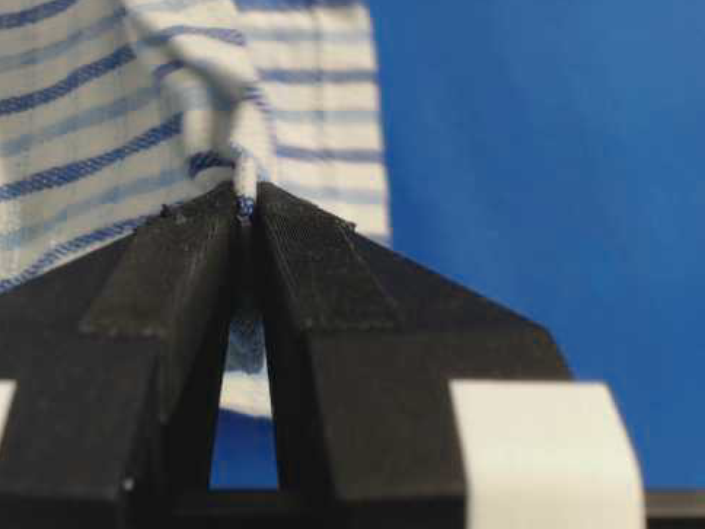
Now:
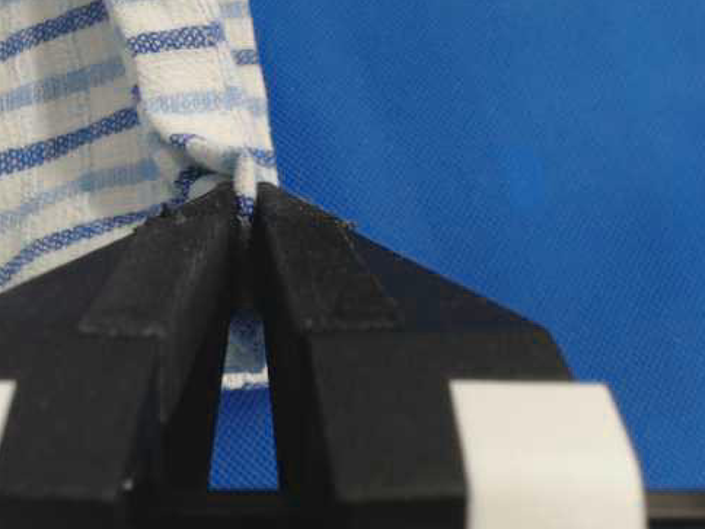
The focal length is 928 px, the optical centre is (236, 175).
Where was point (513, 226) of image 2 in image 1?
[594, 311]
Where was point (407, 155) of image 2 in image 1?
[508, 244]
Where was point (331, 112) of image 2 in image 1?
[447, 203]
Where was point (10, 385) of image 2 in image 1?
on the gripper
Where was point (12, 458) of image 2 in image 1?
on the gripper
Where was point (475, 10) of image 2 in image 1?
[570, 127]
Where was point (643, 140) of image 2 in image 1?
out of view
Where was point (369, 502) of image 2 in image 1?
on the gripper
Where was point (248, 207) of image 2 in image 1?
on the gripper
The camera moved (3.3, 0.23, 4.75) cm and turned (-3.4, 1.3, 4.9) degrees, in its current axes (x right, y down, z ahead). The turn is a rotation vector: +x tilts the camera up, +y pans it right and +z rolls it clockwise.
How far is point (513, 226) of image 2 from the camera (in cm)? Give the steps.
In image 1: (594, 311)
Lens distortion: small
Corrected for the turn = (594, 311) rotated by (3.4, -1.3, -4.9) degrees = (576, 225)
Parallax in x = 576 - 513 = 63 px
Pixels from centre = 576 - 236 = 340 px
Depth = (focal length * move right - pixels from centre * move ahead) / parallax = (928 * 3.3 - 340 * 4.75) / 63 = (3062.4 - 1615) / 63 = 1447.4 / 63 = 23.0 cm
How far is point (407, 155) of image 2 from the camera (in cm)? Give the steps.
In image 1: (508, 244)
Lens distortion: small
Corrected for the turn = (508, 244) rotated by (3.4, -1.3, -4.9) degrees = (487, 166)
Parallax in x = 487 - 407 = 80 px
Pixels from centre = 487 - 236 = 251 px
Depth = (focal length * move right - pixels from centre * move ahead) / parallax = (928 * 3.3 - 251 * 4.75) / 80 = (3062.4 - 1192.25) / 80 = 1870.15 / 80 = 23.4 cm
